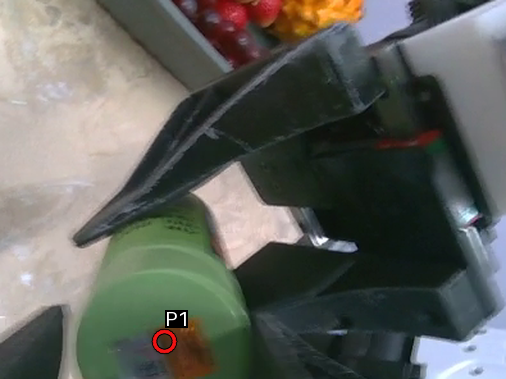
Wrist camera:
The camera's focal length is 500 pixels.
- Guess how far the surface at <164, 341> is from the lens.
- 137 millimetres.
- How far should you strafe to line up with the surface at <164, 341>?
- 3 millimetres to the right.
